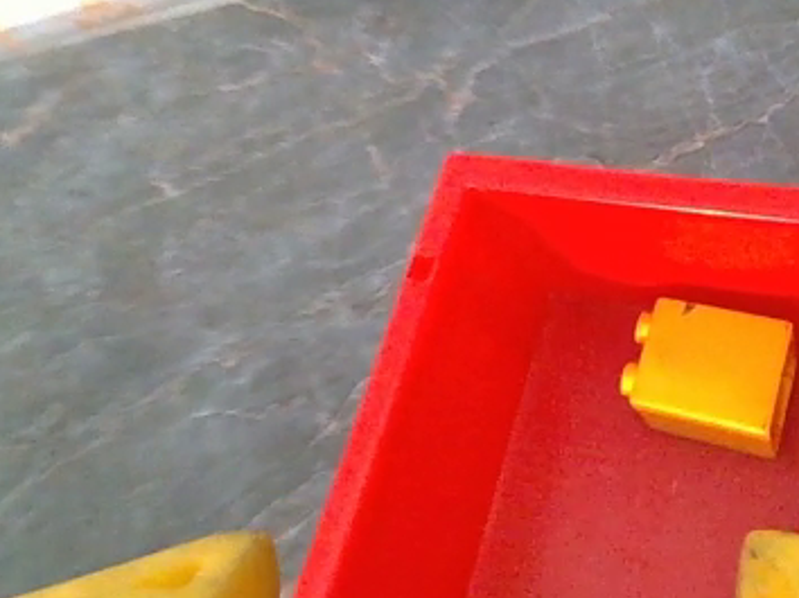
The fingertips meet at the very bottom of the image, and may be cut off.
Along the approach direction, how far is the red tray at pixel 366,547 past the fingertips, in centimeters? Format: JSON
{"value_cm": 9.2}
Relative to my gripper, is the red tray at pixel 366,547 on the left or the right? Format: JSON
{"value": "left"}
